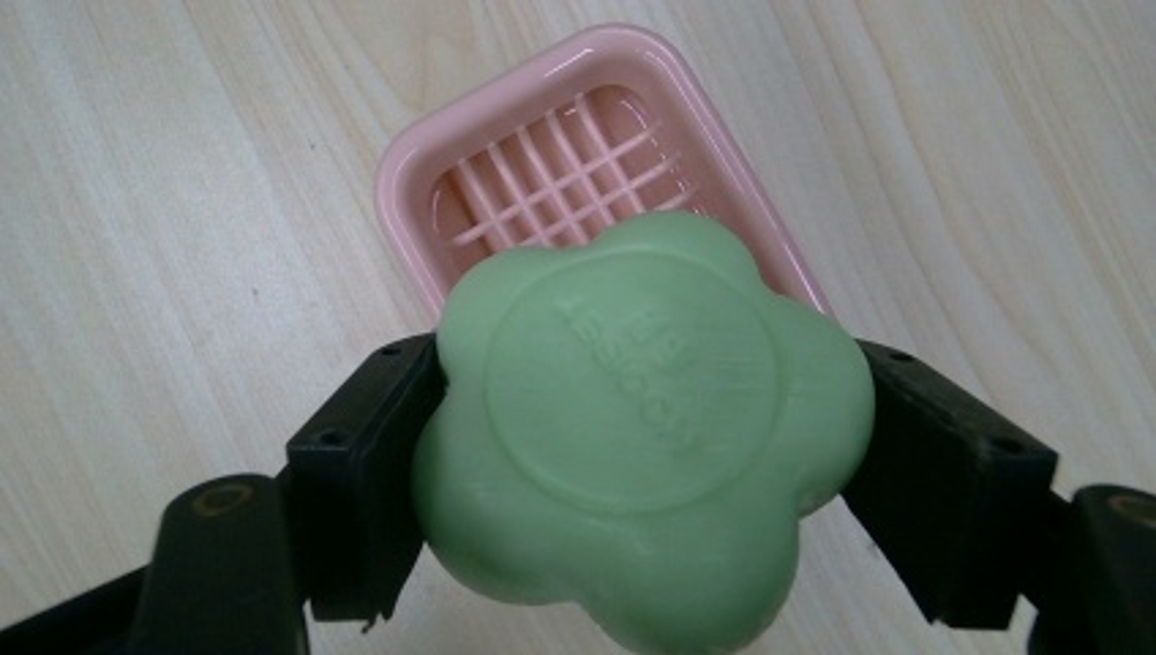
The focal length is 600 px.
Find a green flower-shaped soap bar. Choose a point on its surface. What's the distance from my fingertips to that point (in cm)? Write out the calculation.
Where the fingertips would meet: pixel (623, 361), depth ≈ 11.2 cm
Green flower-shaped soap bar: pixel (647, 429), depth ≈ 6.8 cm
Ahead = object depth - fingertip depth = 6.8 - 11.2 = -4.4 cm
Right of the fingertips ≈ -0.1 cm
Down from the fingertips ≈ 0.5 cm
Straight-line distance = sqrt(ahead^2 + right^2 + down^2) = sqrt((-4.4)^2 + (-0.1)^2 + 0.5^2) = 4.4 cm
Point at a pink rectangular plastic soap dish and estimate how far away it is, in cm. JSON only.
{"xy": [587, 143], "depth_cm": 15.8}
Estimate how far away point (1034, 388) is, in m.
0.179
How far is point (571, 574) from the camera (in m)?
0.066
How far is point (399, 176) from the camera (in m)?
0.140
